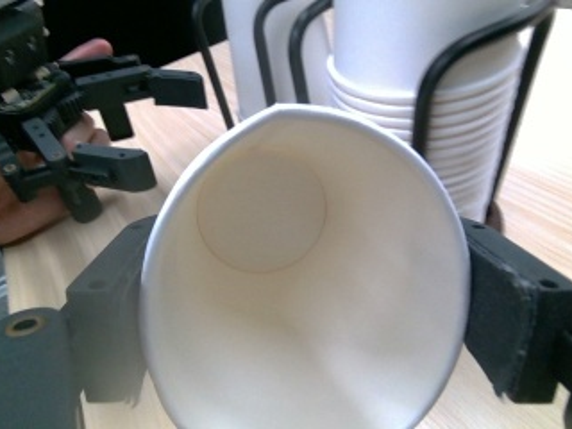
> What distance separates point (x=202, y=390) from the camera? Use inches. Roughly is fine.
Its depth is about 3 inches.
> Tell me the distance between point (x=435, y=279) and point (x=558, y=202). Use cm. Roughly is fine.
Roughly 20 centimeters.
